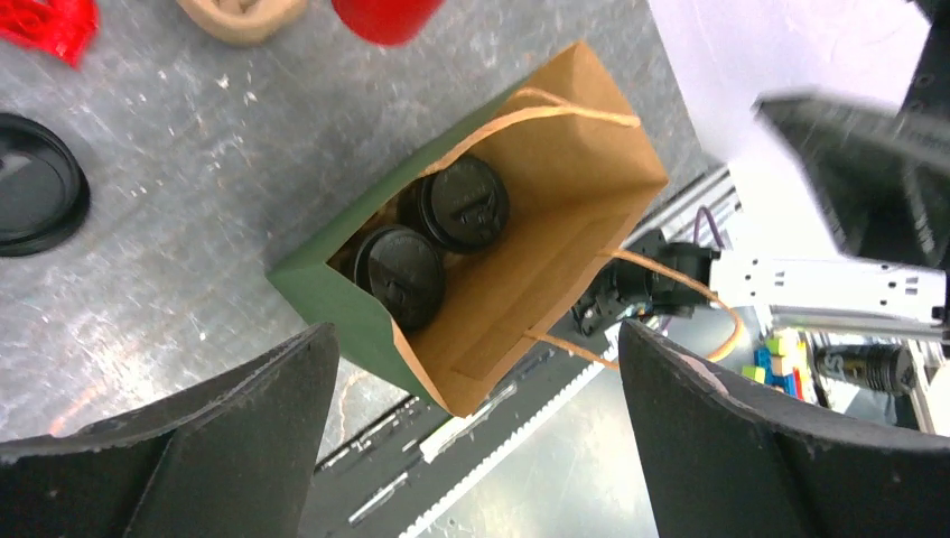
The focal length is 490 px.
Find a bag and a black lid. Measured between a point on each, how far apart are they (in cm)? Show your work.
Bag: pixel (556, 133), depth: about 35.8 cm
Black lid: pixel (44, 185), depth: about 33.9 cm
Difference across the image: about 36.7 cm
Depth difference = 35.8 - 33.9 = 1.9 cm
Distance = sqrt(difference across the image^2 + depth difference^2) = sqrt(36.7^2 + 1.9^2) = 36.7 cm
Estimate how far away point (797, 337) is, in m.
0.864
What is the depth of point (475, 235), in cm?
42.9
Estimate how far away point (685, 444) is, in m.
0.099
